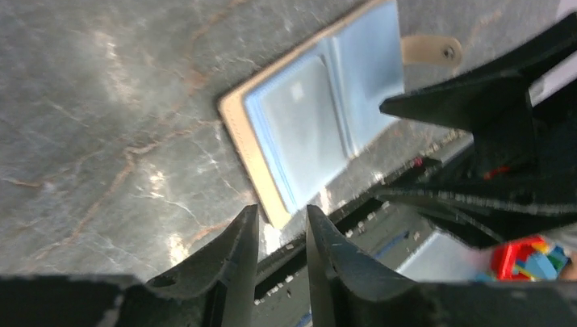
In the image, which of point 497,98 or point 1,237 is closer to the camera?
point 1,237

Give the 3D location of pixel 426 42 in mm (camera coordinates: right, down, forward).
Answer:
(112, -99, 286)

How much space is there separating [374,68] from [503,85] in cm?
8.3

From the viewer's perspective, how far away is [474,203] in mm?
197

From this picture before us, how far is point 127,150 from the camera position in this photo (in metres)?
0.158

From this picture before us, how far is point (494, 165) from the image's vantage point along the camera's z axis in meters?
0.236

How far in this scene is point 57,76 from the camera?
131 millimetres

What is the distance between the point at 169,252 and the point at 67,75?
4.04 inches

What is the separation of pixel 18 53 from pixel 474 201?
0.718ft

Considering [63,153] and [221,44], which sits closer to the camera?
[63,153]

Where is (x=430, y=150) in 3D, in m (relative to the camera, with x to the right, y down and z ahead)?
(0.157, -0.014, 0.386)

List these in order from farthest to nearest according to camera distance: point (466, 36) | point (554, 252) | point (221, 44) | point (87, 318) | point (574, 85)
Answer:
point (554, 252), point (466, 36), point (574, 85), point (221, 44), point (87, 318)

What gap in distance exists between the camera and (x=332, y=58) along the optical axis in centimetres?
22.1

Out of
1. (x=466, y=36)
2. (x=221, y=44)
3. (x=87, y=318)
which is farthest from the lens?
(x=466, y=36)

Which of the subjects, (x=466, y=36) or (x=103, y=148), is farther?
(x=466, y=36)

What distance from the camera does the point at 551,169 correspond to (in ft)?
0.634

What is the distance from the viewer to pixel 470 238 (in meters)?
0.225

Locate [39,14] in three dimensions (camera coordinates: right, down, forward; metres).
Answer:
(-0.087, -0.052, 0.122)

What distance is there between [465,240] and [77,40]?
23.8cm

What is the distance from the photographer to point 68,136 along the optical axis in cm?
14.0

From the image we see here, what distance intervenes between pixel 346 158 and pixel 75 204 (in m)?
0.179

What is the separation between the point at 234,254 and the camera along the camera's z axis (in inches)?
3.56

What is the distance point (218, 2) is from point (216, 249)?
0.123 m
